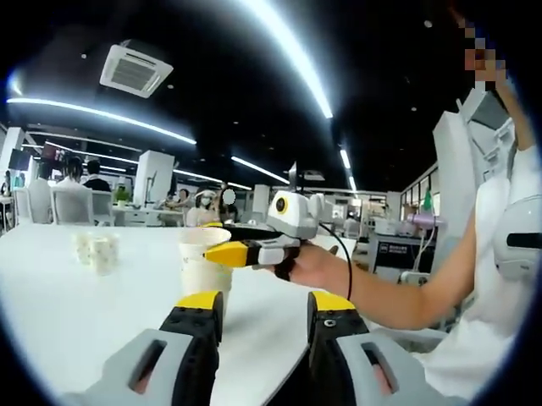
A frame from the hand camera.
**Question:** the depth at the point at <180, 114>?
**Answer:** About 113.1 in from the camera.

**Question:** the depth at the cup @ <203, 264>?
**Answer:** About 7.6 in from the camera.

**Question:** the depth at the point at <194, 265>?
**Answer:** About 7.6 in from the camera.

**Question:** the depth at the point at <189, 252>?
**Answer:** About 7.6 in from the camera.

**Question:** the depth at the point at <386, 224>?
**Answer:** About 92.4 in from the camera.

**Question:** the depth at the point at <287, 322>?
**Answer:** About 11.0 in from the camera.

